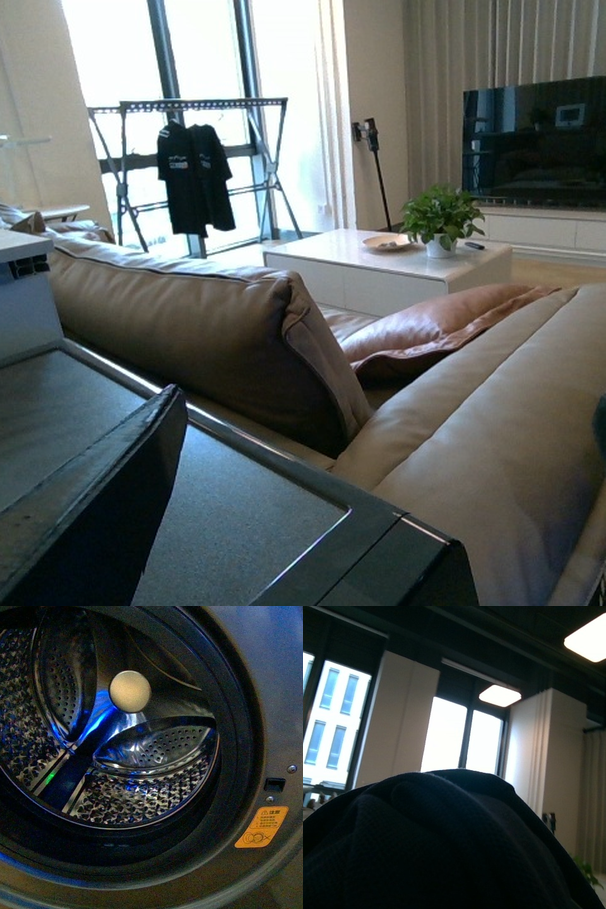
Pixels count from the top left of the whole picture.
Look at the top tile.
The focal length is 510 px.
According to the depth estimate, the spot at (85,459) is three inches from the camera.
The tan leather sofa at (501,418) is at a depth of twenty-three inches.
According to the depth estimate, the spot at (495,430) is twenty-two inches from the camera.
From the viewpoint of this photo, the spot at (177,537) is eleven inches away.
